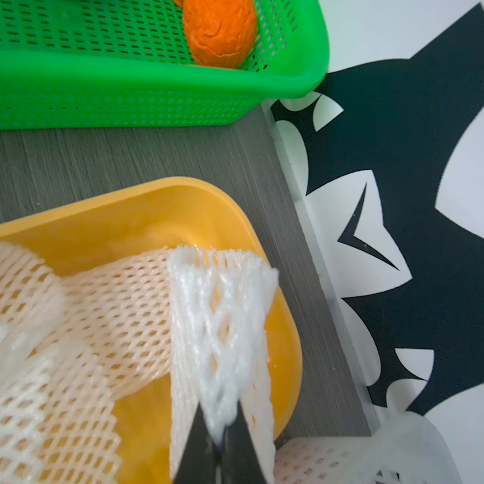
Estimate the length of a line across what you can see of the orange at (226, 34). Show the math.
True size ≈ 6.5 cm
Edge pixels: (185, 34), (256, 34)
Apparent size = 256 − 185 = 71 px
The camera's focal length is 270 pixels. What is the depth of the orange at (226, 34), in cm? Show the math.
Distance = focal length × true size / apparent size = 270 × 6.5 / 71 = 24.7 cm
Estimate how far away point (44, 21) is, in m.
0.225
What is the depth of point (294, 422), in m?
0.247
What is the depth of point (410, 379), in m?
0.279
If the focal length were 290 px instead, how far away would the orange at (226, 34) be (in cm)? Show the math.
Distance = focal length × true size / apparent size = 290 × 6.5 / 71 = 26.5 cm
